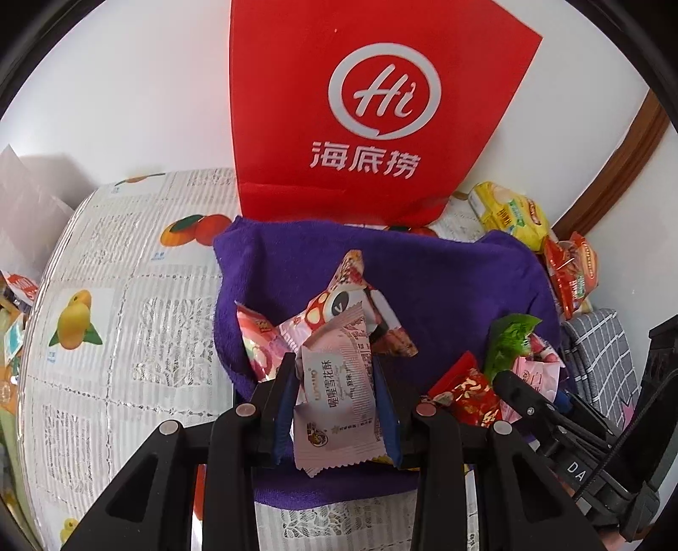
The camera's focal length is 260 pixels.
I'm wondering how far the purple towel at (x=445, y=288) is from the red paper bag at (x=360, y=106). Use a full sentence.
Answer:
The distance of the red paper bag at (x=360, y=106) from the purple towel at (x=445, y=288) is about 18.8 cm.
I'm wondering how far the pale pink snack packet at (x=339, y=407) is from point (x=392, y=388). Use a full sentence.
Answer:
The distance of point (x=392, y=388) from the pale pink snack packet at (x=339, y=407) is about 2.4 cm.
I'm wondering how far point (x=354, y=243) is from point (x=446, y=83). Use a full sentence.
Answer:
The distance of point (x=446, y=83) from point (x=354, y=243) is about 16.0 cm.
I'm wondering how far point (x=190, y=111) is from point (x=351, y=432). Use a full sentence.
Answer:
The distance of point (x=351, y=432) from point (x=190, y=111) is about 34.5 cm.
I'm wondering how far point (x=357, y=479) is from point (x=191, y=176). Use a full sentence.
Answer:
The distance of point (x=191, y=176) from point (x=357, y=479) is about 37.0 cm.
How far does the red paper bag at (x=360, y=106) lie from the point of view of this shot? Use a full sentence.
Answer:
Seen from the camera, the red paper bag at (x=360, y=106) lies at a depth of 15.2 cm.
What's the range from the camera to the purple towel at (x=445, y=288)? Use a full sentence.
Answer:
From where the picture was taken, the purple towel at (x=445, y=288) is about 24.9 cm away.
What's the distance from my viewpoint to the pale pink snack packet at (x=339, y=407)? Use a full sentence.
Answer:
From the viewpoint of this photo, the pale pink snack packet at (x=339, y=407) is 9.6 cm away.
